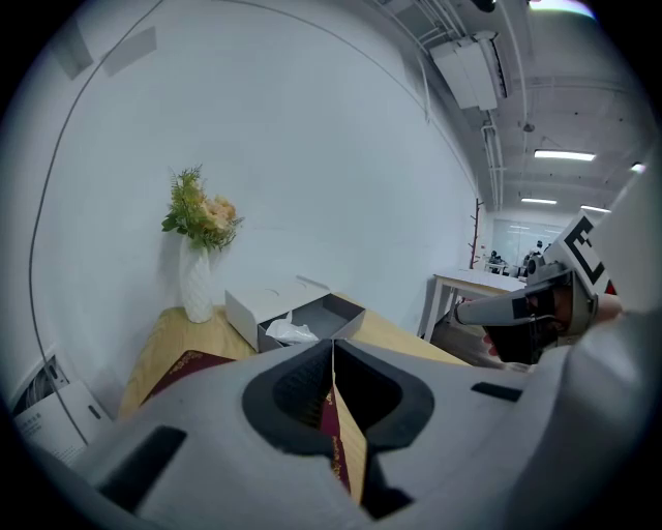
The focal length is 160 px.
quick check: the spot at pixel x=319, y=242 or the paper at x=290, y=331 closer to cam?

the paper at x=290, y=331

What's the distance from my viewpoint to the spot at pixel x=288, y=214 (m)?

0.459 m

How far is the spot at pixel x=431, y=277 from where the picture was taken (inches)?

46.0 in

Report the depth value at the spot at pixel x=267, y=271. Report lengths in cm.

45.2 cm

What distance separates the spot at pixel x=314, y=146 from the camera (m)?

0.460 m

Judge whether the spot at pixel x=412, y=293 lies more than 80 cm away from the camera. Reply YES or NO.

YES

